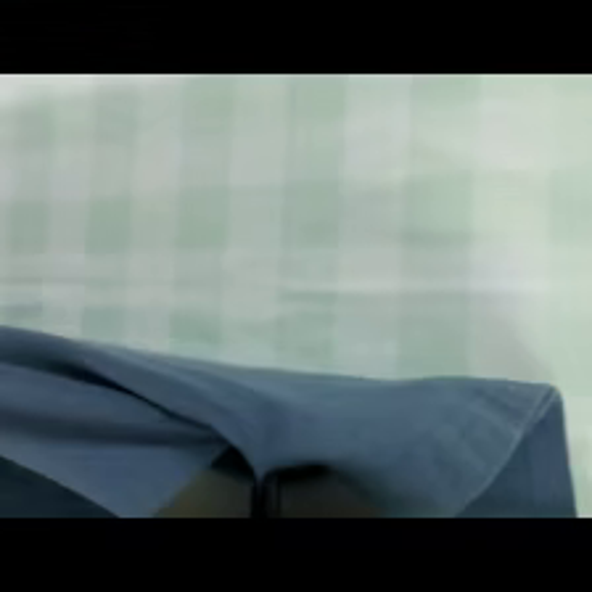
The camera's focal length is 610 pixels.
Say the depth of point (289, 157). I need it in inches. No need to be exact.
about 15 inches

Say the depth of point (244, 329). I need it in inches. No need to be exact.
about 16 inches

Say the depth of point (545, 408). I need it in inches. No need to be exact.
about 13 inches

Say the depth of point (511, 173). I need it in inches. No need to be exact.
about 13 inches

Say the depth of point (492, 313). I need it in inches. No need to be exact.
about 13 inches

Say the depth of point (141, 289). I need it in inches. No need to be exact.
about 17 inches

